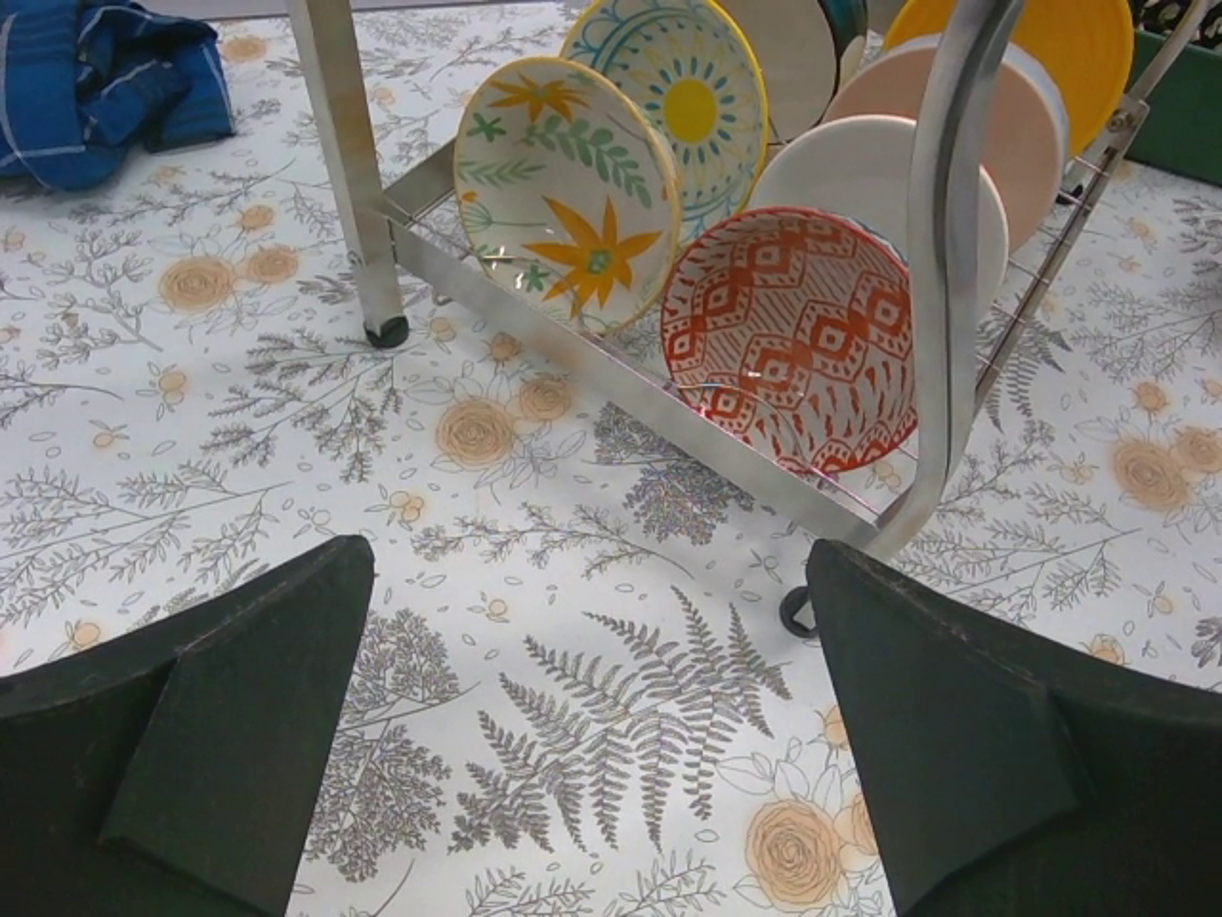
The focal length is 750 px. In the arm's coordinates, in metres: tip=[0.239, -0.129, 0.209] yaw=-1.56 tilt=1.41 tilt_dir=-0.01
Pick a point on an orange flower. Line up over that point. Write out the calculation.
Orange flower: at (600, 258)
Spot straight below the gripper: (539, 739)
Offset right in the image ≈ 0.018 m
Offset up in the image ≈ 0.217 m
Image right, in the arm's axes = (cos(yaw), sin(yaw)) = (cos(-1.56), sin(-1.56)) = (0.011, -1.000)
Image up, in the arm's axes = (-sin(yaw), cos(yaw)) = (1.000, 0.011)
Move = offset right × image right + offset up × image up = 0.018 × (0.011, -1.000) + 0.217 × (1.000, 0.011) = (0.217, -0.016) m
New position = tip + move = (0.239, -0.129) + (0.217, -0.016) = (0.456, -0.145) m
Length of the move = √(0.217² + (-0.016)²) = 0.218 m
Already lined up (within 0.02 m)? 0.218 ≥ 0.02, so no
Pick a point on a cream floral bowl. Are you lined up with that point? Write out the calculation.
Cream floral bowl: at (566, 180)
Spot straight below the gripper: (539, 739)
Offset right in the image ≈ -0.001 m
Offset up in the image ≈ 0.247 m
Image right, in the arm's axes = (cos(yaw), sin(yaw)) = (cos(-1.56), sin(-1.56)) = (0.011, -1.000)
Image up, in the arm's axes = (-sin(yaw), cos(yaw)) = (1.000, 0.011)
Move = offset right × image right + offset up × image up = -0.001 × (0.011, -1.000) + 0.247 × (1.000, 0.011) = (0.247, 0.004) m
New position = tip + move = (0.239, -0.129) + (0.247, 0.004) = (0.486, -0.125) m
Length of the move = √(0.247² + 0.004²) = 0.247 m
Lined up (within 0.02 m)? 0.247 ≥ 0.02, so no
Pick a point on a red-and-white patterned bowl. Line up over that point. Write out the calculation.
Red-and-white patterned bowl: at (787, 306)
Spot straight below the gripper: (539, 739)
Offset right in the image ≈ 0.099 m
Offset up in the image ≈ 0.170 m
Image right, in the arm's axes = (cos(yaw), sin(yaw)) = (cos(-1.56), sin(-1.56)) = (0.011, -1.000)
Image up, in the arm's axes = (-sin(yaw), cos(yaw)) = (1.000, 0.011)
Move = offset right × image right + offset up × image up = 0.099 × (0.011, -1.000) + 0.170 × (1.000, 0.011) = (0.171, -0.097) m
New position = tip + move = (0.239, -0.129) + (0.171, -0.097) = (0.410, -0.226) m
Length of the move = √(0.171² + (-0.097)²) = 0.197 m
Already lined up (within 0.02 m)? 0.197 ≥ 0.02, so no
